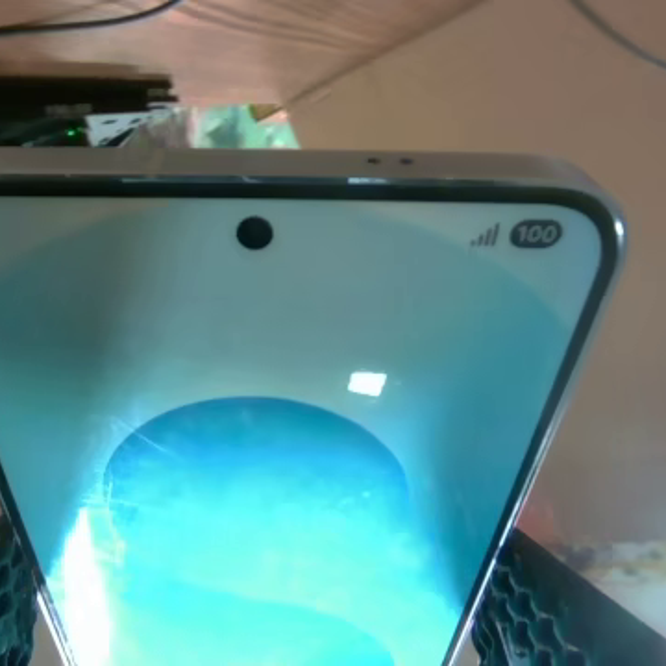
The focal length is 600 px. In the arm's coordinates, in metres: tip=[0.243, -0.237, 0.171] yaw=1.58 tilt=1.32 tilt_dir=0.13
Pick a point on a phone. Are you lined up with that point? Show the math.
Phone: pixel (263, 333)
Going straight down, the gripper lands at: (252, 547)
Offset right in the picture ≈ 0.017 m
Offset up in the picture ≈ 0.023 m
Picture right, in the arm's axes = (cos(yaw), sin(yaw)) = (cos(1.58), sin(1.58)) = (-0.009, 1.000)
Picture up, in the arm's axes = (-sin(yaw), cos(yaw)) = (-1.000, -0.009)
Move = offset right × picture right + offset up × picture up = 0.017 × (-0.009, 1.000) + 0.023 × (-1.000, -0.009) = (-0.023, 0.017) m
New position = tip + move = (0.243, -0.237) + (-0.023, 0.017) = (0.220, -0.220) m
Distance to move = √((-0.023)² + 0.017²) = 0.029 m
Lined up (within 0.02 m)? 0.029 ≥ 0.02, so no
